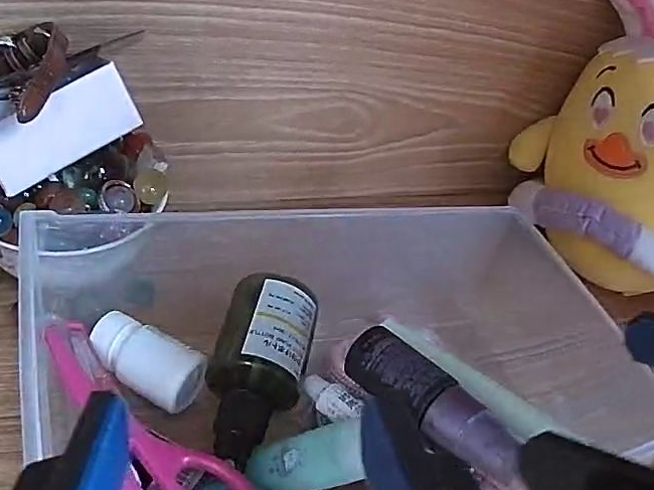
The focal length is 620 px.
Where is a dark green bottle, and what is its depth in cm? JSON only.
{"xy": [267, 333], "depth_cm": 25.9}
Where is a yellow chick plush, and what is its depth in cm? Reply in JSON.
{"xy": [641, 156], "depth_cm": 33.4}
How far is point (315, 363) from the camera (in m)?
0.306
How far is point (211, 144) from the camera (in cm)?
38.0
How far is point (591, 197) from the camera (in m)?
0.348
